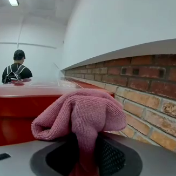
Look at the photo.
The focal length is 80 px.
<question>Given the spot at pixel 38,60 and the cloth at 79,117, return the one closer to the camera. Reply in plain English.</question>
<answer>Out of the spot at pixel 38,60 and the cloth at 79,117, closest to the camera is the cloth at 79,117.</answer>
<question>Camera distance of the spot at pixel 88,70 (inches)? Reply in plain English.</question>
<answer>The spot at pixel 88,70 lies at roughly 32.1 inches from the camera.</answer>
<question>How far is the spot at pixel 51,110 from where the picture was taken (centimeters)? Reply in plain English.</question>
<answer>Seen from the camera, the spot at pixel 51,110 lies at a depth of 8.8 centimeters.</answer>
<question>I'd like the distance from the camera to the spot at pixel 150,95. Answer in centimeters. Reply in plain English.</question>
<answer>The range from the camera to the spot at pixel 150,95 is 28.1 centimeters.</answer>
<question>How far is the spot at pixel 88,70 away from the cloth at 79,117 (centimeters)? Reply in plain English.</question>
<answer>The distance of the spot at pixel 88,70 from the cloth at 79,117 is about 76.0 centimeters.</answer>
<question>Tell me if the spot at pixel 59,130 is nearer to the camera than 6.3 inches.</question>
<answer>Yes.</answer>
